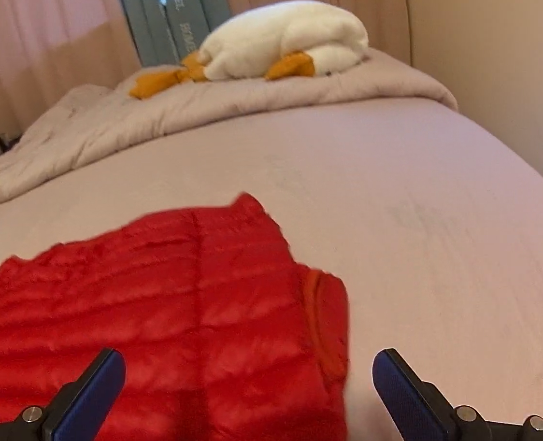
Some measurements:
### Guess how far the spot at 288,137 is from the lens. Measure in centimetres. Just the number.
56.0

### Could you estimate how far the spot at 259,164 is from the camera in centimetres? Just the number.
49.2

### Okay, the spot at 44,350 versus the spot at 406,91: which one's closer to the camera?
spot at 44,350

### Is the spot at 245,223 nearer to the camera than the spot at 21,208, or the other way round?
spot at 245,223

### please estimate depth for the spot at 163,403
Measure in centimetres. Just the number.
13.8

### So how far is the spot at 406,91 from the spot at 21,208 in centimetres? Just the number.
105.8

### Give the 3D distance separating the spot at 259,164 and the spot at 288,137. Measure in centimetres. Just the number.
10.9

### Q: distance between the spot at 44,350 and the spot at 163,403 in centimetres? Just the number.
11.6

